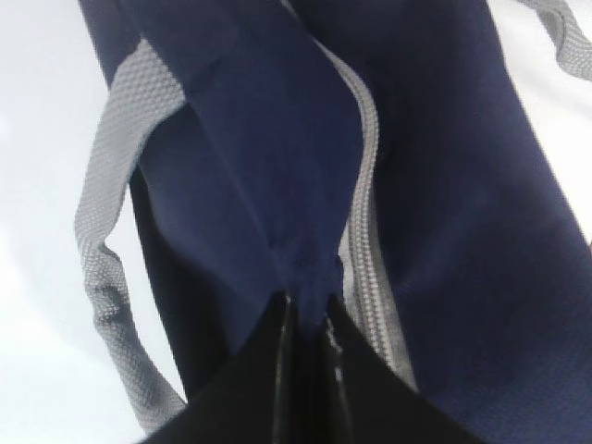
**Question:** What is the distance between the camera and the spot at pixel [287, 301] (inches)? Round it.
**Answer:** 4 inches

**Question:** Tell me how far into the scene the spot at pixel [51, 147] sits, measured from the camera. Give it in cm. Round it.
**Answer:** 33 centimeters

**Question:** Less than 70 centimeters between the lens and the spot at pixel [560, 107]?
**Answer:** yes

